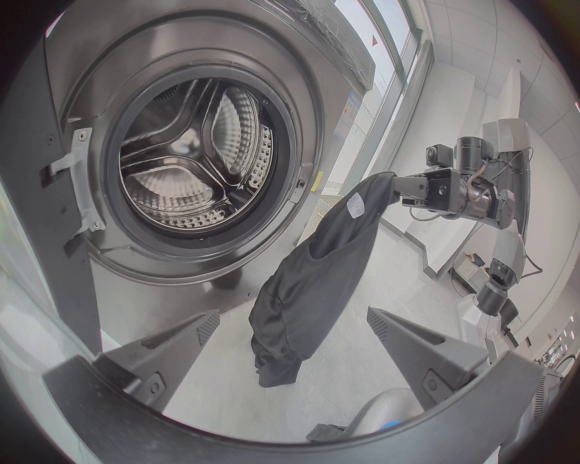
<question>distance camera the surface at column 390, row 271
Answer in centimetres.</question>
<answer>approx. 116.4 centimetres</answer>
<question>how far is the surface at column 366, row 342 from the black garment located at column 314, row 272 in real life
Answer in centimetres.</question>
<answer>approx. 62.4 centimetres</answer>
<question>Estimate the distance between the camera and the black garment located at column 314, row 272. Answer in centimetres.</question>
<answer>approx. 22.6 centimetres</answer>
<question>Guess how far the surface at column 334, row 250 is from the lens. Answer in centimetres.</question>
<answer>approx. 20.6 centimetres</answer>
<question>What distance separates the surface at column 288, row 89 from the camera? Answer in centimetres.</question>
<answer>approx. 19.7 centimetres</answer>
